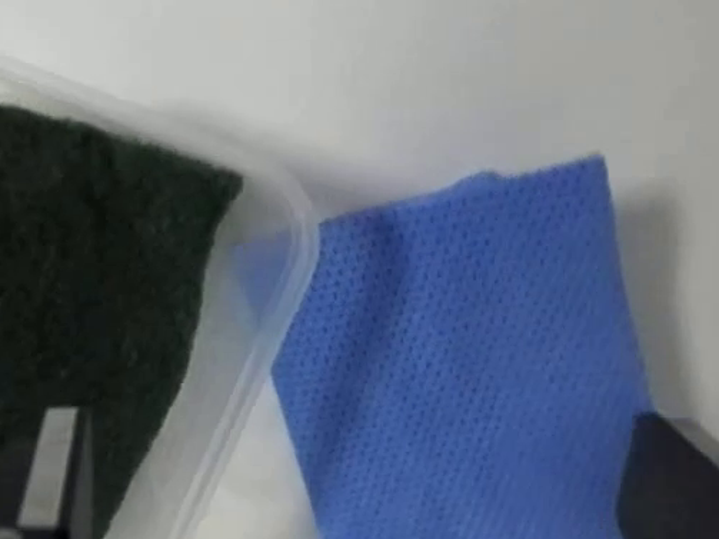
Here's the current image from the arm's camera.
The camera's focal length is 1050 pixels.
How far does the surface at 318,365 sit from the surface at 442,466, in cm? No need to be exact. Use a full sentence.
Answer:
A straight line from the surface at 442,466 to the surface at 318,365 would be 5 cm long.
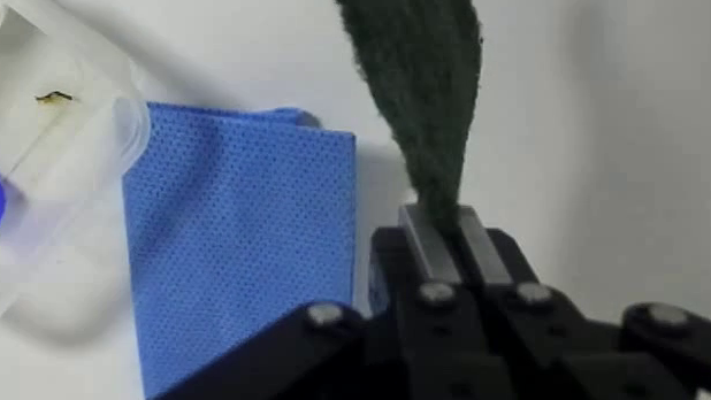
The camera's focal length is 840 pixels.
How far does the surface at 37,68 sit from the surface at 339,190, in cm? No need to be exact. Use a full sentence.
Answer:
A straight line from the surface at 339,190 to the surface at 37,68 would be 14 cm long.
